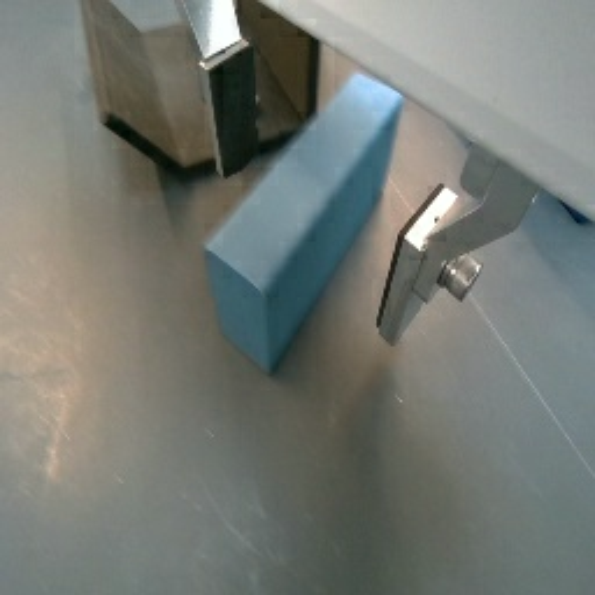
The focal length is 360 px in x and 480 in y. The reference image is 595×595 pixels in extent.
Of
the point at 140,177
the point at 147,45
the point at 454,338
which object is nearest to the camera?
the point at 454,338

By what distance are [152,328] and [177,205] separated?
0.180 ft

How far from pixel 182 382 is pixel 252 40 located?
192 mm

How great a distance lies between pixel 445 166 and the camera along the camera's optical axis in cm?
19.8

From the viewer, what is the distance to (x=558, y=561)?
0.369 feet

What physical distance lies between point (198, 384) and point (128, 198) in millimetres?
90

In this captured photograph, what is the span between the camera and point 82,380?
0.453ft

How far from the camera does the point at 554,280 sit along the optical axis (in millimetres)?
163

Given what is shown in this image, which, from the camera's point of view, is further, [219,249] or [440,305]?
[440,305]

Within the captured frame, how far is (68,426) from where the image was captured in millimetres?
130

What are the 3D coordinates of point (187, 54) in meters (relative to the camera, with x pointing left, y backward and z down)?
(0.067, -0.234, -0.118)

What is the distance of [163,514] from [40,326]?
8.2cm

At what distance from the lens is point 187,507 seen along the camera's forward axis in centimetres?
11.8

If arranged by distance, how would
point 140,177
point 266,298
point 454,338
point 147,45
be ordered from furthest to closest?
point 147,45 > point 140,177 > point 454,338 > point 266,298

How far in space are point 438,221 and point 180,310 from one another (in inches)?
4.08

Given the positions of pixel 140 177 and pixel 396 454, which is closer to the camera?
pixel 396 454

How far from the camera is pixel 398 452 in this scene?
127mm

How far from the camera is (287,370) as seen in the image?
0.463 feet

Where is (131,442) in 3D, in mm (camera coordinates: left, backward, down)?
(56, -128, 39)

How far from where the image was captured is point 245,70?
160mm

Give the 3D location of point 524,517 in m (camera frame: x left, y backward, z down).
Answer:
(-0.077, -0.118, 0.054)

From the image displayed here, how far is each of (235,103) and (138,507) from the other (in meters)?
0.129

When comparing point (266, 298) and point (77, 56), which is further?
point (77, 56)
